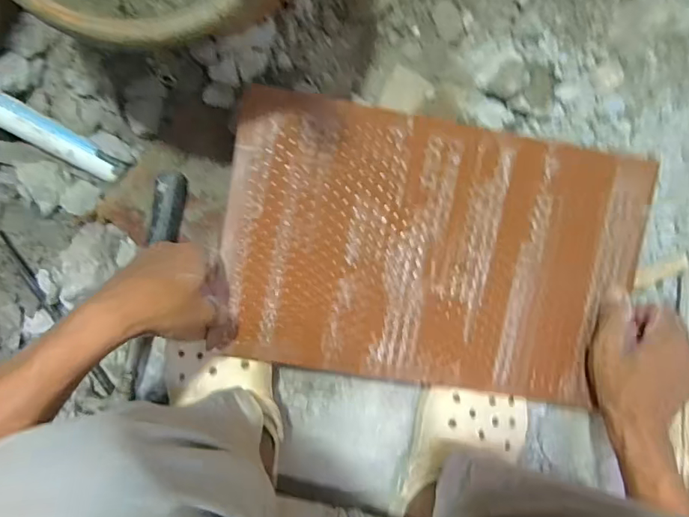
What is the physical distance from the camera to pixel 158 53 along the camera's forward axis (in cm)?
50.7

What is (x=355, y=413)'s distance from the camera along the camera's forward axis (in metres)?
0.540

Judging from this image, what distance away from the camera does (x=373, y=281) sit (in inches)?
18.40

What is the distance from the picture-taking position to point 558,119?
0.528m

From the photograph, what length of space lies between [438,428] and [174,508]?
0.389m

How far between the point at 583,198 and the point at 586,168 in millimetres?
28

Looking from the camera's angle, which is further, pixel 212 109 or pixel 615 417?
pixel 212 109

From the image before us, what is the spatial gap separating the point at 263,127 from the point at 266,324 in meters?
0.181

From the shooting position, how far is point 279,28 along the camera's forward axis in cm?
50.8

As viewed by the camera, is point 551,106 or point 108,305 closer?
point 108,305

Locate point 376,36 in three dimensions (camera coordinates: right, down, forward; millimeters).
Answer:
(33, -232, 516)

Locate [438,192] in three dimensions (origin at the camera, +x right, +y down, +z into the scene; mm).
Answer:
(88, -62, 467)

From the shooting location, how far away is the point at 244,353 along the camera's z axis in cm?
46.2

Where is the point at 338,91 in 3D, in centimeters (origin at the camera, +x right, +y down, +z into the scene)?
(-0.7, -18.0, 53.2)

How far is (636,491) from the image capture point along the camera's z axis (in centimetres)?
41.8

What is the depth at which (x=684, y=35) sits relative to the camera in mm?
502

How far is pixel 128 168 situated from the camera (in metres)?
0.520

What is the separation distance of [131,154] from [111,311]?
26.1 cm

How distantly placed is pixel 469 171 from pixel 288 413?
32.1cm

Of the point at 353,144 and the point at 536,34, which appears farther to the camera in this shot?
the point at 536,34

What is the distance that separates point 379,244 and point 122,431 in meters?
0.326

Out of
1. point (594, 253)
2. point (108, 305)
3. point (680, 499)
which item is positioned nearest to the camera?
point (108, 305)

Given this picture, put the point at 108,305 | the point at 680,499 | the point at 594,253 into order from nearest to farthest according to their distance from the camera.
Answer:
the point at 108,305 < the point at 680,499 < the point at 594,253
